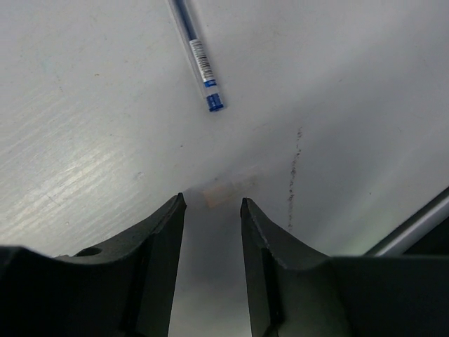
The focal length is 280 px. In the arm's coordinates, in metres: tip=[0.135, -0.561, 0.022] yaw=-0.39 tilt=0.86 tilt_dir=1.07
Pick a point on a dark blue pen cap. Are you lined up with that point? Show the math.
Dark blue pen cap: at (214, 102)
Going straight down, the gripper lands at: (212, 202)
Gap right in the picture ≈ 0.000 m
Gap up in the picture ≈ 0.053 m
Picture right, in the arm's axes = (cos(yaw), sin(yaw)) = (cos(-0.39), sin(-0.39)) = (0.925, -0.380)
Picture up, in the arm's axes = (-sin(yaw), cos(yaw)) = (0.380, 0.925)
Move = gap right × picture right + gap up × picture up = 0.000 × (0.925, -0.380) + 0.053 × (0.380, 0.925) = (0.020, 0.049) m
New position = tip + move = (0.135, -0.561) + (0.020, 0.049) = (0.155, -0.512) m
Length of the move = √(0.020² + 0.049²) = 0.053 m
Lined up (within 0.02 m)? 0.053 ≥ 0.02, so no
